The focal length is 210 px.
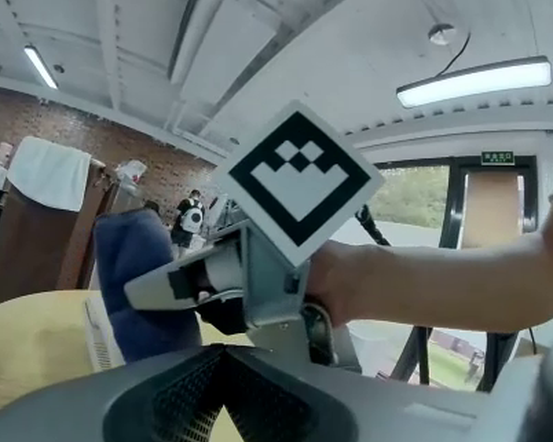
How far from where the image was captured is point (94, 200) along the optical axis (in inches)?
26.37

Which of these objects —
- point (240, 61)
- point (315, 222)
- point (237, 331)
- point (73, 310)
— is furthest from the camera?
point (240, 61)

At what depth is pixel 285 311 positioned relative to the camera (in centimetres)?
9.9

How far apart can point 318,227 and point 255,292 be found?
1.75 inches

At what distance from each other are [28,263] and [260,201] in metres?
1.013

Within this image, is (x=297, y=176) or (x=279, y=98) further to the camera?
(x=279, y=98)

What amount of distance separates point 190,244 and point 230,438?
3059 millimetres

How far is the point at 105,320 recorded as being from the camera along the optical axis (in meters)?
0.184

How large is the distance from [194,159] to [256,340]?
15.096 ft

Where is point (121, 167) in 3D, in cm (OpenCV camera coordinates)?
(-87.9, -34.7, 98.8)

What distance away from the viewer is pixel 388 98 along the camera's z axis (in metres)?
2.143

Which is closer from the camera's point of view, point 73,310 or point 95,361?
point 95,361

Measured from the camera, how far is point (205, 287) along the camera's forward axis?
120 millimetres

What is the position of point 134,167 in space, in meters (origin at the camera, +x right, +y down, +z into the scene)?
(-0.828, -0.351, 1.044)

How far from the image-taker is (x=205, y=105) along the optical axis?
294.8cm

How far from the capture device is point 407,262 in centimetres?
12.9

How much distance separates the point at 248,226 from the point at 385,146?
3055 mm

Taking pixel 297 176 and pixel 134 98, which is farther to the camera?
pixel 134 98

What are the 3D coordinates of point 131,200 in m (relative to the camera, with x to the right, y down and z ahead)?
(-0.959, -0.166, 1.176)

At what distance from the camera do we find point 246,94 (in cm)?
268.3

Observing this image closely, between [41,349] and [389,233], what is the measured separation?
313.0cm

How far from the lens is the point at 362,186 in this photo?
0.337 ft

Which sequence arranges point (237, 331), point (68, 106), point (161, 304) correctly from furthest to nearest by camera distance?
point (68, 106) > point (237, 331) > point (161, 304)
